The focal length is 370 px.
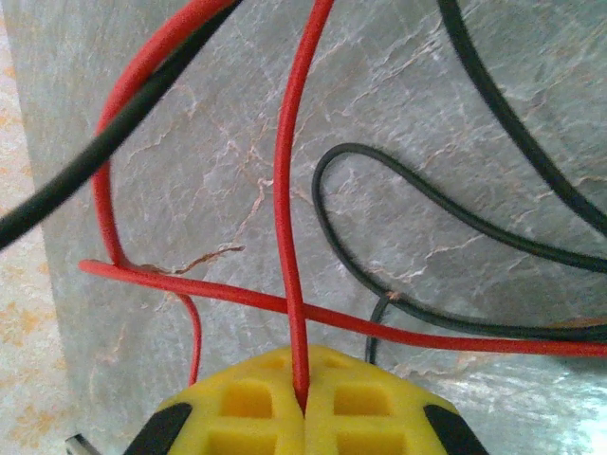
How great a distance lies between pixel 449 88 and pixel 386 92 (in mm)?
20

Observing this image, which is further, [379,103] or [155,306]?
[155,306]

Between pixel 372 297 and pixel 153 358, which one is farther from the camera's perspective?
pixel 153 358

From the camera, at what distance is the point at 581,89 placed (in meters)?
0.084

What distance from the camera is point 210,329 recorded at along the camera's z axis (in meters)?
0.211

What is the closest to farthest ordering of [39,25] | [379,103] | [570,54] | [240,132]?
[570,54] → [379,103] → [240,132] → [39,25]

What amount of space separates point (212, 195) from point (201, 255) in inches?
1.45

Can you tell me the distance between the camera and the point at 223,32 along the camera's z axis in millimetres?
169

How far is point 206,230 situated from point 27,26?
0.379m

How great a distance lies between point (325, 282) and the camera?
14.5cm

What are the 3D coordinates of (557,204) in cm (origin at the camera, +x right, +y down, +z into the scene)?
(6.1, -0.5, 9.0)

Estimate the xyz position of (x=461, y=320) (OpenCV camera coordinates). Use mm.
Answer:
(46, 29, 109)

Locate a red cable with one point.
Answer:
(283, 190)

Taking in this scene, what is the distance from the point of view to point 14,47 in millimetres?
447

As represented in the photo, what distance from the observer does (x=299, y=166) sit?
0.483 feet

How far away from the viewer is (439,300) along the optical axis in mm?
114

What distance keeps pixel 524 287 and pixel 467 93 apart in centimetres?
5.4

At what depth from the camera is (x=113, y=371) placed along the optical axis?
1.116 ft
